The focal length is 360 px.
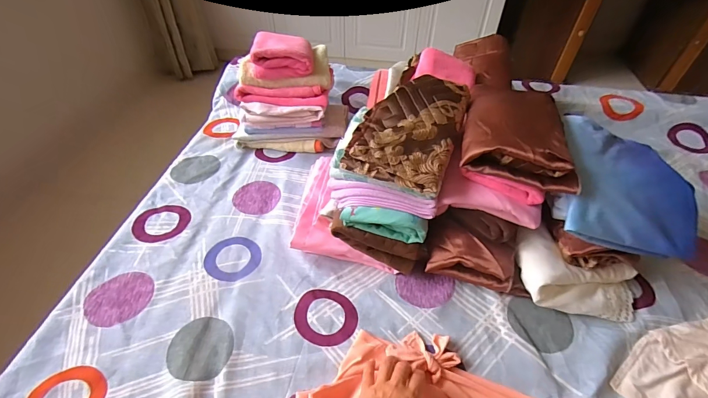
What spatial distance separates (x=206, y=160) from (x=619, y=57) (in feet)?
6.273

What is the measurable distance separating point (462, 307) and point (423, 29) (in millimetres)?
1434

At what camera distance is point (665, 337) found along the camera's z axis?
0.511 metres

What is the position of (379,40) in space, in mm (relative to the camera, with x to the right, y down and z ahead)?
(123, -755, 1695)

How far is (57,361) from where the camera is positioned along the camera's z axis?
0.492 m

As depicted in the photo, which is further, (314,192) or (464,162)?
(314,192)

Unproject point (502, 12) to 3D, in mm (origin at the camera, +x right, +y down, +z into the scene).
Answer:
(623, -785, 1498)

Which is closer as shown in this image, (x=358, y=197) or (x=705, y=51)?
(x=358, y=197)

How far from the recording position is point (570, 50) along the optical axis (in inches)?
62.18

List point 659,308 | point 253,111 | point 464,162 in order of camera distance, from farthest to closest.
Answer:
point 253,111 → point 659,308 → point 464,162

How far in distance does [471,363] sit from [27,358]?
61.1cm

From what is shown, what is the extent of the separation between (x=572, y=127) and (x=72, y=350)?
2.641ft

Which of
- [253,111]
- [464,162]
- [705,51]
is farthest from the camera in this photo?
[705,51]

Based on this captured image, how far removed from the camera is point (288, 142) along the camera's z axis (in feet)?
2.585

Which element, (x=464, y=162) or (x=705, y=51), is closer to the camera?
(x=464, y=162)

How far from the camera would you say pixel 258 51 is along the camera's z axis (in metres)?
0.673

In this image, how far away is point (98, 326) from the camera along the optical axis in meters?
0.524

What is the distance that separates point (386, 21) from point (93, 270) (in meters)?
1.527

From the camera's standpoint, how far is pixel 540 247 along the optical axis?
0.543 meters

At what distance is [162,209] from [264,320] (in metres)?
0.324

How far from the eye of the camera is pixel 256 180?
0.748 meters

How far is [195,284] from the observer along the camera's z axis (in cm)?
57.6

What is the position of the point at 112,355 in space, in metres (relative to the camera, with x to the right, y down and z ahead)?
(-0.336, 0.219, 0.496)
